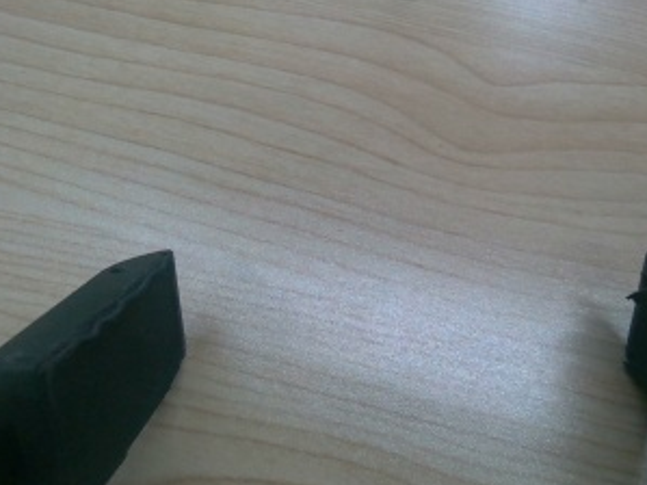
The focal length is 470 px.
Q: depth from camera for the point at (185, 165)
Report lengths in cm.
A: 12.1
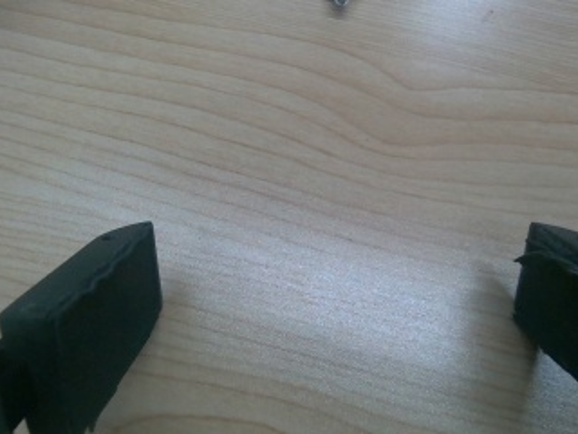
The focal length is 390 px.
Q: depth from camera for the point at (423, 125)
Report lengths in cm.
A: 12.3
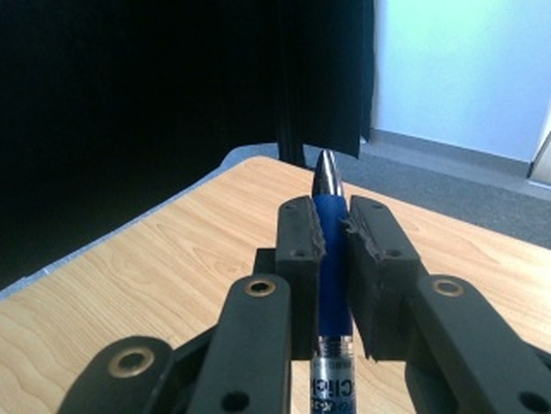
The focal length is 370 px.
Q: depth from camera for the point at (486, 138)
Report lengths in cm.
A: 157.2
